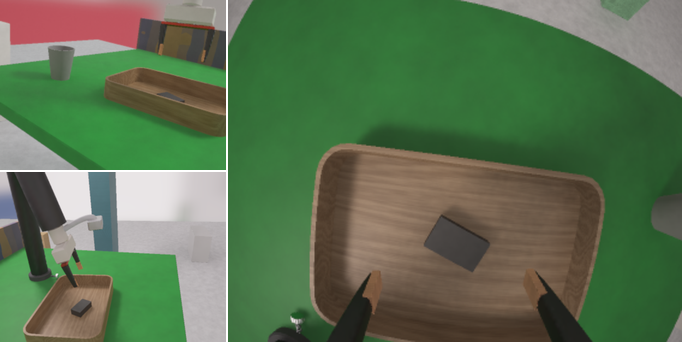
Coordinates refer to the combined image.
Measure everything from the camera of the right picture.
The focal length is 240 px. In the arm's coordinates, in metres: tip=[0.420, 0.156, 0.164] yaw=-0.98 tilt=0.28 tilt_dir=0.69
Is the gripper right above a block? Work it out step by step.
Block: pixel (456, 243)
Spot straight below the gripper: (450, 243)
Offset right in the image ≈ 0.006 m
Offset up in the image ≈ 0.000 m
Image right, in the arm's axes = (cos(yaw), sin(yaw)) = (cos(-0.98), sin(-0.98)) = (0.557, -0.830)
Image up, in the arm's axes = (-sin(yaw), cos(yaw)) = (0.830, 0.557)
Move = offset right × image right + offset up × image up = 0.006 × (0.557, -0.830) + 0.000 × (0.830, 0.557) = (0.003, -0.005) m
New position = tip + move = (0.420, 0.156) + (0.003, -0.005) = (0.423, 0.151) m
Length of the move = √(0.003² + (-0.005)²) = 0.006 m
Lined up (within 0.02 m)? 0.006 < 0.02, so yes
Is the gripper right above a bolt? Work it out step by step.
Bolt: pixel (296, 318)
Spot straight below the gripper: (450, 243)
Offset right in the image ≈ -0.197 m
Offset up in the image ≈ -0.125 m
Image right, in the arm's axes = (cos(yaw), sin(yaw)) = (cos(-0.98), sin(-0.98)) = (0.557, -0.830)
Image up, in the arm's axes = (-sin(yaw), cos(yaw)) = (0.830, 0.557)
Move = offset right × image right + offset up × image up = -0.197 × (0.557, -0.830) + (-0.125) × (0.830, 0.557) = (-0.213, 0.094) m
New position = tip + move = (0.420, 0.156) + (-0.213, 0.094) = (0.207, 0.250) m
Length of the move = √((-0.213)² + 0.094²) = 0.233 m
Lined up (within 0.02 m)? 0.233 ≥ 0.02, so no
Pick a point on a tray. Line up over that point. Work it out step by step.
Tray: pixel (429, 288)
Spot straight below the gripper: (450, 243)
Offset right in the image ≈ -0.023 m
Offset up in the image ≈ -0.059 m
Image right, in the arm's axes = (cos(yaw), sin(yaw)) = (cos(-0.98), sin(-0.98)) = (0.557, -0.830)
Image up, in the arm's axes = (-sin(yaw), cos(yaw)) = (0.830, 0.557)
Move = offset right × image right + offset up × image up = -0.023 × (0.557, -0.830) + (-0.059) × (0.830, 0.557) = (-0.062, -0.014) m
New position = tip + move = (0.420, 0.156) + (-0.062, -0.014) = (0.358, 0.142) m
Length of the move = √((-0.062)² + (-0.014)²) = 0.064 m
Lined up to begin with (within 0.02 m)? 0.064 ≥ 0.02, so no
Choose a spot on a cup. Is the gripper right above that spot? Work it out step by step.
Cup: pixel (681, 213)
Spot straight below the gripper: (450, 243)
Offset right in the image ≈ 0.284 m
Offset up in the image ≈ 0.018 m
Image right, in the arm's axes = (cos(yaw), sin(yaw)) = (cos(-0.98), sin(-0.98)) = (0.557, -0.830)
Image up, in the arm's axes = (-sin(yaw), cos(yaw)) = (0.830, 0.557)
Move = offset right × image right + offset up × image up = 0.284 × (0.557, -0.830) + 0.018 × (0.830, 0.557) = (0.173, -0.226) m
New position = tip + move = (0.420, 0.156) + (0.173, -0.226) = (0.593, -0.070) m
Length of the move = √(0.173² + (-0.226)²) = 0.285 m
Lined up (within 0.02 m)? 0.285 ≥ 0.02, so no
